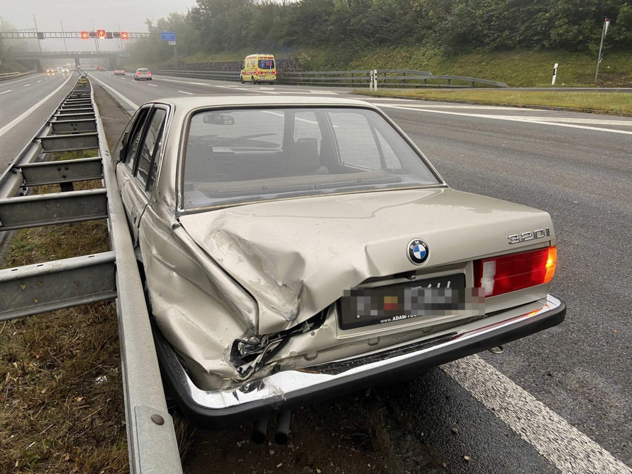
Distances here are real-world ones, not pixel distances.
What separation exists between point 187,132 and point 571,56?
107 ft

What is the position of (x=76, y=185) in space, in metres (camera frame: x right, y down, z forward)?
(-3.47, -0.75, 6.68)

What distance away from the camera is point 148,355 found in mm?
1442

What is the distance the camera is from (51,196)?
345cm

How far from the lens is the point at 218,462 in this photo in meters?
1.94

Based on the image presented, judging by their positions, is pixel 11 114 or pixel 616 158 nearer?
pixel 616 158

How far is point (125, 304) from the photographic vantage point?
5.64ft

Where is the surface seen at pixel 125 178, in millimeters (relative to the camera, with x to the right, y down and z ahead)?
(-1467, -447, 3547)

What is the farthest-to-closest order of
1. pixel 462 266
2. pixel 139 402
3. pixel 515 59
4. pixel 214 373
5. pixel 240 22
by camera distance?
pixel 240 22, pixel 515 59, pixel 462 266, pixel 214 373, pixel 139 402

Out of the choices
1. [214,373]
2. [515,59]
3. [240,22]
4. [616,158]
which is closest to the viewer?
[214,373]

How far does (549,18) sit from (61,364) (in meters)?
34.2

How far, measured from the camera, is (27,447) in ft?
6.60

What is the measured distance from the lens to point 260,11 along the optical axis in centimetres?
6166

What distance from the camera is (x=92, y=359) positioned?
2.62m

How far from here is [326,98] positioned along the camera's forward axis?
9.98 feet

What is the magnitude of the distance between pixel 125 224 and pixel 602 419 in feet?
8.88

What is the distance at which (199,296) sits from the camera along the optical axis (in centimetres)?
178

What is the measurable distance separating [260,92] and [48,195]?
22311 millimetres

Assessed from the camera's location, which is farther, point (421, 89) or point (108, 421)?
point (421, 89)

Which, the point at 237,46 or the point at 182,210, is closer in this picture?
the point at 182,210

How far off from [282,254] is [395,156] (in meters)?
1.41

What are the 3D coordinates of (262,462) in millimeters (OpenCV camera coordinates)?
(-225, 946, 1940)

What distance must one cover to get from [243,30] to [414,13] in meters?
36.1
